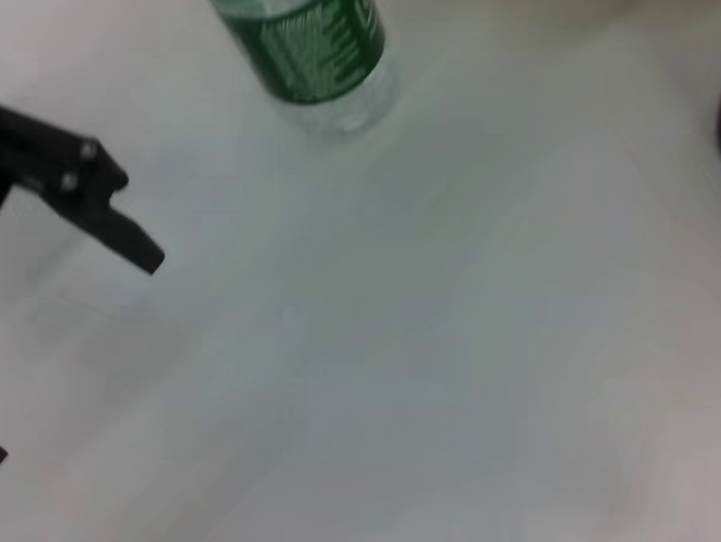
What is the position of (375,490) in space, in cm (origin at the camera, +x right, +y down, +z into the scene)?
(0.5, 7.9, 27.8)

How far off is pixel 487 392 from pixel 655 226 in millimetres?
90

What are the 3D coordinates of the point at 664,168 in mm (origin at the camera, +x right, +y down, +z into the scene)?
(119, -40, 303)

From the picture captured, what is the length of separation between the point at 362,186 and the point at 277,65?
64 mm

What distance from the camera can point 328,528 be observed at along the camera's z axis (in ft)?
0.907

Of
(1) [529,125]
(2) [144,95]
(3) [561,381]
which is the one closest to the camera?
(3) [561,381]

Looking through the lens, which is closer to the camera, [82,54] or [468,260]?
[468,260]

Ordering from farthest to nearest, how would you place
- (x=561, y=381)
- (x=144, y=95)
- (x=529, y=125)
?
(x=144, y=95) > (x=529, y=125) > (x=561, y=381)

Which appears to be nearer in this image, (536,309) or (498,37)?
(536,309)

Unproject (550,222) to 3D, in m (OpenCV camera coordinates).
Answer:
(0.076, -0.019, 0.306)

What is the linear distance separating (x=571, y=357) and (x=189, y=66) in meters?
0.242

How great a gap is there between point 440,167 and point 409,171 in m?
0.013

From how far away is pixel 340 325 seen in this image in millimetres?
310

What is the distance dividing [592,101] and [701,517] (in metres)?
0.169

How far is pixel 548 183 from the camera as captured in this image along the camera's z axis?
31.3cm

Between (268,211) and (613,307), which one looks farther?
(268,211)

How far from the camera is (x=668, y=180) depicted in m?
0.300

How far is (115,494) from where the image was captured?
0.305 meters

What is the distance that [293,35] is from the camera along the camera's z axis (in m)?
0.288

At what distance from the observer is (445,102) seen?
1.128 feet

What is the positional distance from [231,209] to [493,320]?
0.131m

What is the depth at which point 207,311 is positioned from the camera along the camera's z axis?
330 millimetres

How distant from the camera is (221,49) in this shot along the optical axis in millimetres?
395
